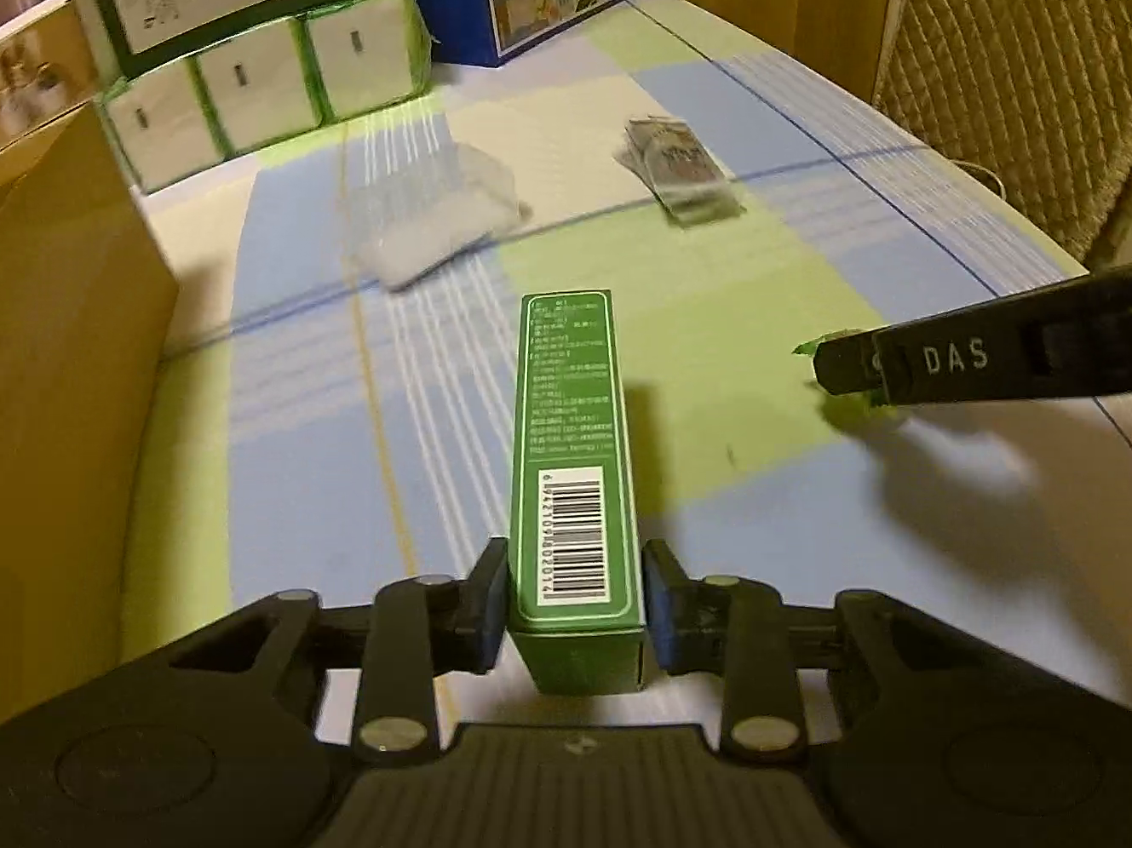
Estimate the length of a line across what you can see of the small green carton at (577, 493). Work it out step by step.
Actual span ≈ 2.9 cm
Endpoints: (513, 498), (632, 489)
Span in pixels = √((632 − 513)² + (498 − 489)²) = 119 px
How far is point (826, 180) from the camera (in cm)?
34.8
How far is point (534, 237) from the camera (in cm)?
32.4
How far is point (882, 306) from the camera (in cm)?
27.6
